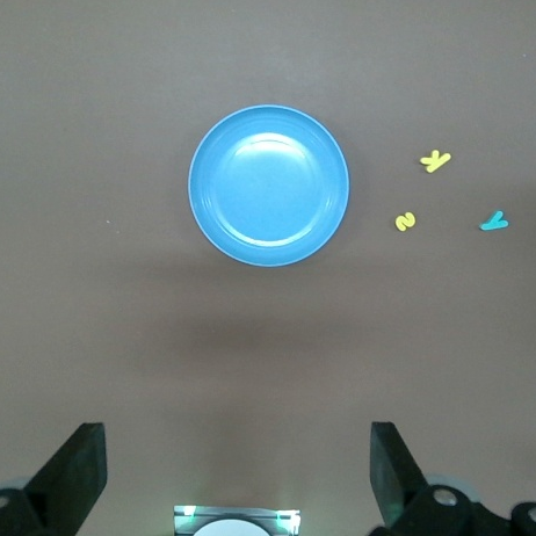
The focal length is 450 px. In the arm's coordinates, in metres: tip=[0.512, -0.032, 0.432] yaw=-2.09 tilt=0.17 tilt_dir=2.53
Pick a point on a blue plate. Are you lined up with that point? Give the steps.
Blue plate: at (268, 169)
Where the gripper would land: (265, 224)
Gap right in the image ≈ 0.006 m
Gap up in the image ≈ 0.070 m
Image right, in the arm's axes = (cos(yaw), sin(yaw)) = (cos(-2.09), sin(-2.09)) = (-0.496, -0.868)
Image up, in the arm's axes = (-sin(yaw), cos(yaw)) = (0.868, -0.496)
Move = gap right × image right + gap up × image up = 0.006 × (-0.496, -0.868) + 0.070 × (0.868, -0.496) = (0.058, -0.040) m
New position = tip + move = (0.512, -0.032) + (0.058, -0.040) = (0.570, -0.072) m
Distance to move = √(0.058² + (-0.040)²) = 0.070 m
Lined up (within 0.02 m)? 0.070 ≥ 0.02, so no
